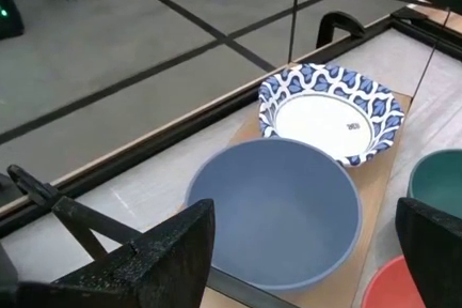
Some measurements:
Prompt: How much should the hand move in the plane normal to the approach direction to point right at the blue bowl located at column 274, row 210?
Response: left 1.2cm / down 12.1cm

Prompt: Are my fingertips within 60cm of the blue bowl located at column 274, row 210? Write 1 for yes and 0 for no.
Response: 1

